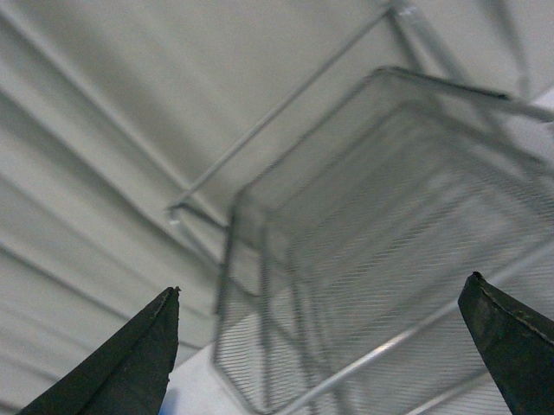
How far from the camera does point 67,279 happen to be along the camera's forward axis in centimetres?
53.0

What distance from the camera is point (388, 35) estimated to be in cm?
39.5

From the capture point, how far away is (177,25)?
380 millimetres

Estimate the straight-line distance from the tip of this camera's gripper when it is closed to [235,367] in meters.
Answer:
0.187

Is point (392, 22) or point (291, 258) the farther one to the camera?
point (291, 258)

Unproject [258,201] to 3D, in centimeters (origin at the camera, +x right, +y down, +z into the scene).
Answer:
(-2.7, -1.4, 49.9)

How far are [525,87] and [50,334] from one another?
81.2cm

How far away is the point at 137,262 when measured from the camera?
20.15 inches

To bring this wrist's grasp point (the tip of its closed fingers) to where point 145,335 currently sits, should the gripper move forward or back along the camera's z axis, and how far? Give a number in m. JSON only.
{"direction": "back", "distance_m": 0.022}

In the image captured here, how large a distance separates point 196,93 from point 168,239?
0.219 metres

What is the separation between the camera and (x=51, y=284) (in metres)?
0.535

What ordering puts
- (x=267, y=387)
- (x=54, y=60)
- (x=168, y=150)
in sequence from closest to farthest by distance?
(x=267, y=387) → (x=54, y=60) → (x=168, y=150)

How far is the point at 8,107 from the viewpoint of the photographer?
380 millimetres

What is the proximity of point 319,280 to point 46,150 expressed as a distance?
1.291 feet

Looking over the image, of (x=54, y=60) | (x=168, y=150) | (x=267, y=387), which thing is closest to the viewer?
(x=267, y=387)

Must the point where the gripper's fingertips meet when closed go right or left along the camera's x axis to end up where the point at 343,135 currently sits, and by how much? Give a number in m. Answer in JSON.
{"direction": "right", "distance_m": 0.079}

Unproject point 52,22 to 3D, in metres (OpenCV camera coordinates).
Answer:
(-0.233, -0.197, 0.354)

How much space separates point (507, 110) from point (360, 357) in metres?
0.179

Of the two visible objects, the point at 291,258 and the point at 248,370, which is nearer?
the point at 248,370

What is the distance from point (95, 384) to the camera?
0.064m

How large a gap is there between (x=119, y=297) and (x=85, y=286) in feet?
0.177

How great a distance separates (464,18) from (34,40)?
1.534 ft

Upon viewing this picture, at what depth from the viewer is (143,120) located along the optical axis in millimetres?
420

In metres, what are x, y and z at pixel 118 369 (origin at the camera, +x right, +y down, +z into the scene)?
(-0.032, 0.032, 0.068)

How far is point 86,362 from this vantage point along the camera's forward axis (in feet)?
0.231

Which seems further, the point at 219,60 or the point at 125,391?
the point at 219,60

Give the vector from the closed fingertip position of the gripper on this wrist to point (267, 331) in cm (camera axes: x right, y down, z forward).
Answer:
(-1.7, 8.8, 21.6)
